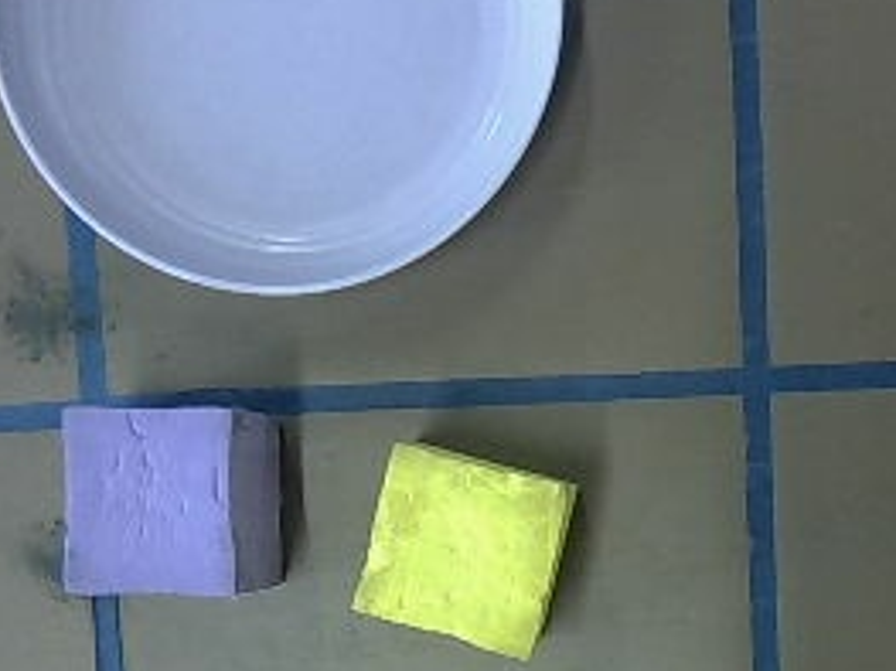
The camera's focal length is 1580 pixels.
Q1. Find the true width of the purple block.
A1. 2.8 in

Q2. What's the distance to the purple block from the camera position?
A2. 20.3 in

